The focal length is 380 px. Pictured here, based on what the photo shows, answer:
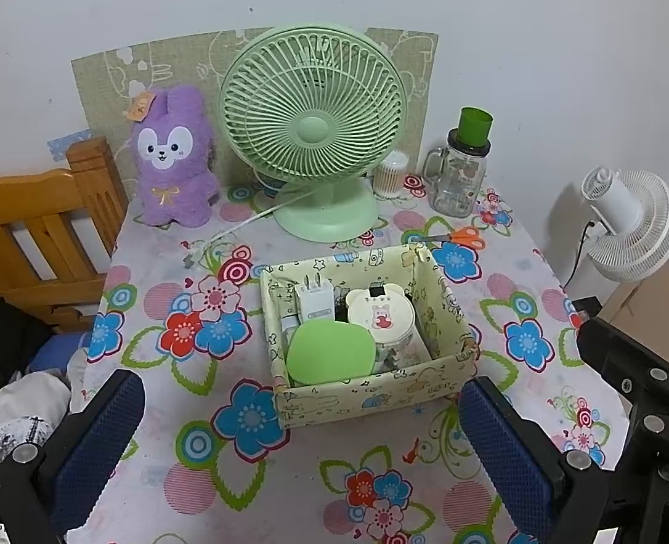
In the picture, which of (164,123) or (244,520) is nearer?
(244,520)

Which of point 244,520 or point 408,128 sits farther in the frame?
point 408,128

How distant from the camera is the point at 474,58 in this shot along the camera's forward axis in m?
0.564

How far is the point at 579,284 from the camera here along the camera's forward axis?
4.213 ft

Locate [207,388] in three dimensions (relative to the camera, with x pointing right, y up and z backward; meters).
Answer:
(-0.144, -0.135, -0.403)

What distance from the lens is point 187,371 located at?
0.415 metres

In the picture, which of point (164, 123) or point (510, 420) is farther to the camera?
point (164, 123)

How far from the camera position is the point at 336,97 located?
36.2 cm

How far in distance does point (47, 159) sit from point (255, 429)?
594 millimetres

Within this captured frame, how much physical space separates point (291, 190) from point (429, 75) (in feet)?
1.038

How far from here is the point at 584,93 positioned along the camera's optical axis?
641 mm

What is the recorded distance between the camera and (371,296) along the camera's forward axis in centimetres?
42.6

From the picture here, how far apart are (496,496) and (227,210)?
57.7cm

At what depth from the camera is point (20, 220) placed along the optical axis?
0.548 metres

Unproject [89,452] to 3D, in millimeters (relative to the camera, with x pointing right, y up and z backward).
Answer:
(-57, -44, -69)

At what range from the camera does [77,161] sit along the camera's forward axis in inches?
19.56

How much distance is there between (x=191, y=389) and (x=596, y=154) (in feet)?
3.371

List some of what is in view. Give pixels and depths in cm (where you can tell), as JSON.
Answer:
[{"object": "cream bear-shaped case", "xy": [378, 315], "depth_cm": 40.8}, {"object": "white fan", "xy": [631, 223]}, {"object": "white plug charger", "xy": [313, 299], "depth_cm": 40.9}, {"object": "cotton-swab pot", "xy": [389, 174], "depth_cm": 62.5}, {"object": "green oval case", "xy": [329, 351], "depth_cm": 38.1}, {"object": "pale yellow fabric box", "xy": [372, 400], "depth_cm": 35.4}]
